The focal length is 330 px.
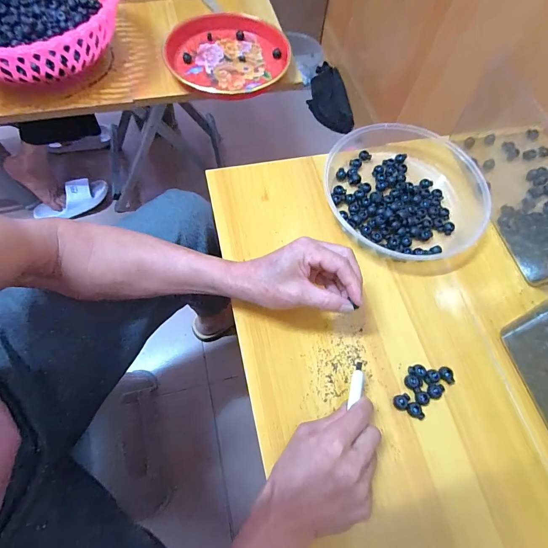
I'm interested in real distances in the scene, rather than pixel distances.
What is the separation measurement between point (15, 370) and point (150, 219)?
248 millimetres

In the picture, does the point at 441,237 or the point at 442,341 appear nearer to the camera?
the point at 442,341

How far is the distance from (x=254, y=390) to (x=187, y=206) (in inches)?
10.00

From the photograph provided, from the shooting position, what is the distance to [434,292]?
438 millimetres

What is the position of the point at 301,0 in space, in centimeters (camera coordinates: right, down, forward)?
(10.8, -106.9, 129.3)

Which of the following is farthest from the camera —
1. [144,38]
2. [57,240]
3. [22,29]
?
[144,38]

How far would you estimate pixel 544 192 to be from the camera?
19.95 inches

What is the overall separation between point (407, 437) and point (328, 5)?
158.1 centimetres

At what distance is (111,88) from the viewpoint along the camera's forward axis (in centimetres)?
56.7

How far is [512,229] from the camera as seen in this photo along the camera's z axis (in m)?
0.478

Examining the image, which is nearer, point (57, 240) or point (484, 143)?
point (57, 240)

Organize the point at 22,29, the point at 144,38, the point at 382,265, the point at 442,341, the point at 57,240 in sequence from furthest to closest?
the point at 144,38 → the point at 22,29 → the point at 382,265 → the point at 442,341 → the point at 57,240

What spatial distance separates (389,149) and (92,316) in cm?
51.7

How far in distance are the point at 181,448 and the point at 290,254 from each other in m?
0.670

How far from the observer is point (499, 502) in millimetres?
339

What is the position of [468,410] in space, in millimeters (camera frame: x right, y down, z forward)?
(223, 156, 379)

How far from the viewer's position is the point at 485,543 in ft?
1.066

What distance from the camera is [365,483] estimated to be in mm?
293

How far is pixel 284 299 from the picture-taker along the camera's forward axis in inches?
13.34

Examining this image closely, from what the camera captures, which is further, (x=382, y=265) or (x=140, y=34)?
(x=140, y=34)

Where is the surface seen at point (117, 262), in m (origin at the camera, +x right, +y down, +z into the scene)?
(-0.175, -0.013, 0.370)

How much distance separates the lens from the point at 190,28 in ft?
2.073

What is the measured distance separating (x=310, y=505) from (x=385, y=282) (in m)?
0.270
